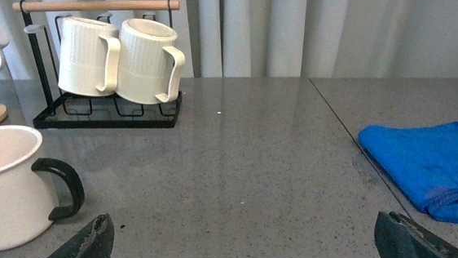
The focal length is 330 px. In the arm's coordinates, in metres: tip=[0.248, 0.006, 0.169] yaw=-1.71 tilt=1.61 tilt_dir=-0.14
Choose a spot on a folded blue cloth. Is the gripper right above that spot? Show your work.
Folded blue cloth: at (424, 162)
Going straight down, the gripper lands: below the picture
Offset right in the picture ≈ 0.240 m
Offset up in the picture ≈ 0.250 m
Picture right, in the arm's axes = (cos(yaw), sin(yaw)) = (cos(-1.71), sin(-1.71)) = (-0.139, -0.990)
Picture up, in the arm's axes = (-sin(yaw), cos(yaw)) = (0.990, -0.139)
Move = offset right × picture right + offset up × picture up = 0.240 × (-0.139, -0.990) + 0.250 × (0.990, -0.139) = (0.214, -0.272) m
Target = tip + move = (0.248, 0.006) + (0.214, -0.272) = (0.462, -0.266) m
Length of the move = √(0.214² + (-0.272)²) = 0.346 m
Lined up (within 0.02 m)? 0.346 ≥ 0.02, so no
